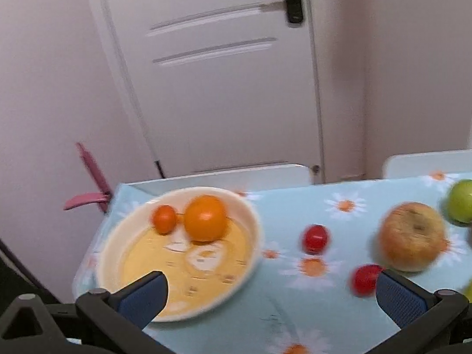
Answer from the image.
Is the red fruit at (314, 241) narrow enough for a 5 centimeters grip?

yep

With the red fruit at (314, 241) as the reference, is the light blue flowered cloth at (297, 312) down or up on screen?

down

